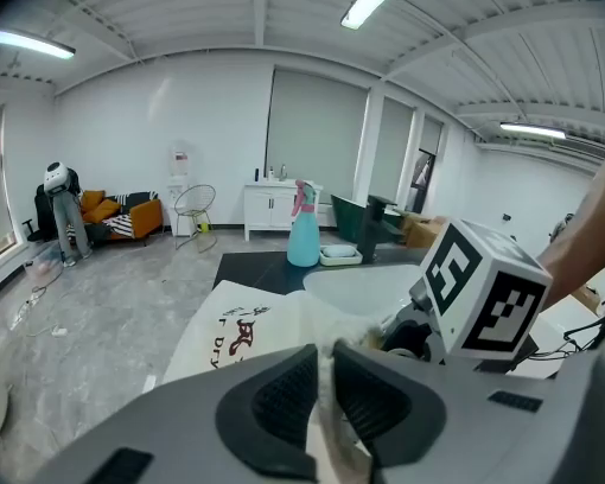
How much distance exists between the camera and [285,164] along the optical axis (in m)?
2.698

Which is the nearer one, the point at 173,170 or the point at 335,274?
the point at 335,274

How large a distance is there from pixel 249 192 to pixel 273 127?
1149 millimetres

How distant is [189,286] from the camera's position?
145.8cm

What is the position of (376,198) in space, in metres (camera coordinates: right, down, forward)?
(0.190, -0.116, 0.436)

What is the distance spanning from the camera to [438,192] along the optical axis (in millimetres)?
3201

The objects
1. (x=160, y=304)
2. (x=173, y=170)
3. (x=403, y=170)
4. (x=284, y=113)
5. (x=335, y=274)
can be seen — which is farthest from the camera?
(x=403, y=170)

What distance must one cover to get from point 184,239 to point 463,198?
5.681 m

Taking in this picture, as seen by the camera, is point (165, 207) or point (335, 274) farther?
point (165, 207)

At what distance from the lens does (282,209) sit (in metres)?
2.371

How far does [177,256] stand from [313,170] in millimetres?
2284

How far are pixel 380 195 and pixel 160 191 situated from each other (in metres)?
3.719

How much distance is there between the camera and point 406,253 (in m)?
0.582

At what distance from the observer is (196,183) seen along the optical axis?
243.7cm

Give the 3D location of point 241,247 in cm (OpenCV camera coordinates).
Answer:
(-77.4, 6.1, 223.2)

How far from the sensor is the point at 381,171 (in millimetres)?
3036

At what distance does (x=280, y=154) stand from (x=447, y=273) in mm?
2913

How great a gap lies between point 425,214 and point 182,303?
4.487 metres

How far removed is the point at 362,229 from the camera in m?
0.498

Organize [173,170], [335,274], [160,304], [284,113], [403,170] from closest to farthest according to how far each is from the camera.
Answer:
[335,274] < [160,304] < [173,170] < [284,113] < [403,170]

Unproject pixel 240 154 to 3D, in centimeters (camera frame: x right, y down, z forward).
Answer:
(-90.4, -125.7, 243.6)

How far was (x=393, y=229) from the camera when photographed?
38.9 centimetres

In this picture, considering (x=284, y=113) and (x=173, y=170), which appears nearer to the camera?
(x=173, y=170)
